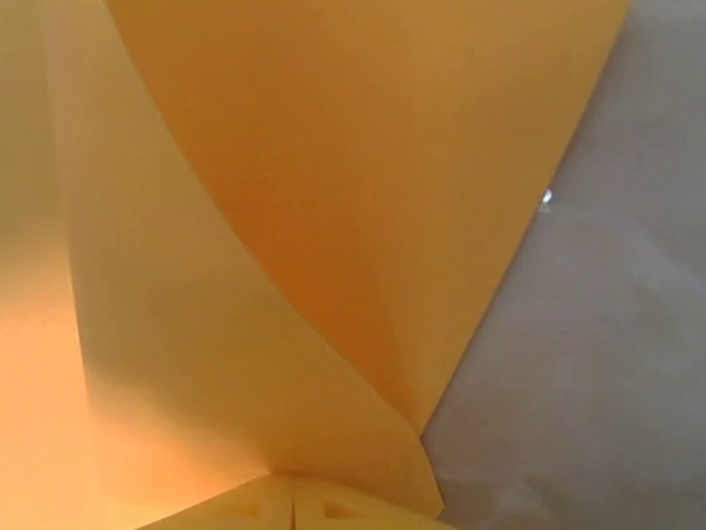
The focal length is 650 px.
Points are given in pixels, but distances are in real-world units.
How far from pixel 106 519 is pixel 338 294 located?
5.9cm

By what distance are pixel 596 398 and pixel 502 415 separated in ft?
0.036

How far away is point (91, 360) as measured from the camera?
98 mm

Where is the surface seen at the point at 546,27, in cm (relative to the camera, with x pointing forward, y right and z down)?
(6.9, 2.0, -2.5)

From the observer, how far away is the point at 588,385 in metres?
0.076

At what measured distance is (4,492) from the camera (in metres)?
0.113

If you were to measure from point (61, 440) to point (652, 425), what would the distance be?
3.45 inches

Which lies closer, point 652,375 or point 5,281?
point 652,375

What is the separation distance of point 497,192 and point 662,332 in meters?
0.023

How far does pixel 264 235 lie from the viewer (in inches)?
3.28

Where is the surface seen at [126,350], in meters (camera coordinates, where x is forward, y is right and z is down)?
(0.095, -0.034, 0.013)

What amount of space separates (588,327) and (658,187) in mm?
17

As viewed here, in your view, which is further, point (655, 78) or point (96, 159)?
point (96, 159)

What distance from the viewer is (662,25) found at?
0.220 feet

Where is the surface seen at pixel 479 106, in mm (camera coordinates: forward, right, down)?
(72, 14, -17)

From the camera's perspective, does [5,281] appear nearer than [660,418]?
No

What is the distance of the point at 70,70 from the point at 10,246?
0.031m

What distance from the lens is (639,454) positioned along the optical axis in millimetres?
76

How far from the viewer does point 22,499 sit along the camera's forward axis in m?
0.111

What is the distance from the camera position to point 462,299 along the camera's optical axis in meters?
0.078

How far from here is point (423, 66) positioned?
0.073m
